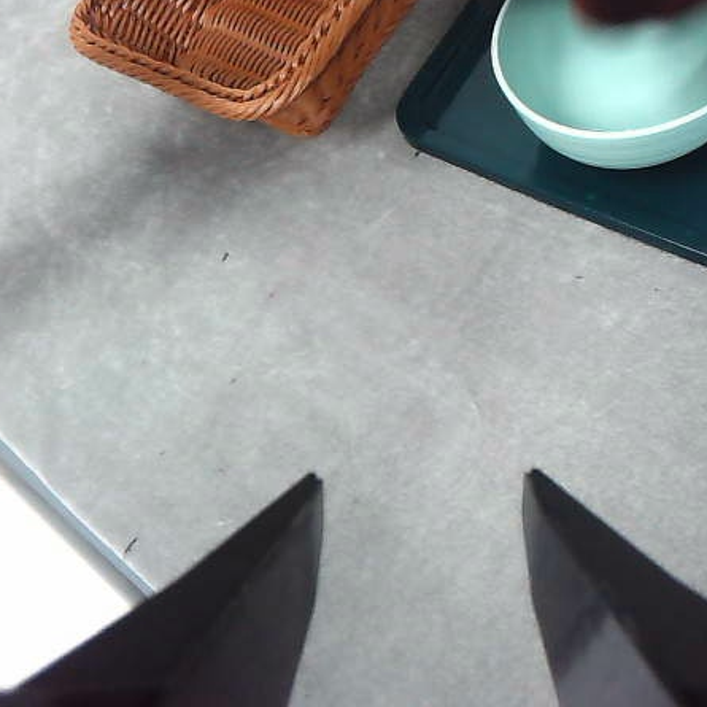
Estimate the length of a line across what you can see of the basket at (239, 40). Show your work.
Real span ~ 18.5 cm
Edges: (72, 39), (385, 39)
Span in pixels = 385 - 72 = 313 px
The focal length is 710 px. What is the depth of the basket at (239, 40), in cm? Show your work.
Distance = focal length * real span / span in pixels = 710 * 18.5 / 313 = 42.0 cm
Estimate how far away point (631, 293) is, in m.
0.319
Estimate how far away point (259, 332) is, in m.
0.374
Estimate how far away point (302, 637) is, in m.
0.109
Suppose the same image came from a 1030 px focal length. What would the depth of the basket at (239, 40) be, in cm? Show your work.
Distance = focal length * real span / span in pixels = 1030 * 18.5 / 313 = 60.9 cm
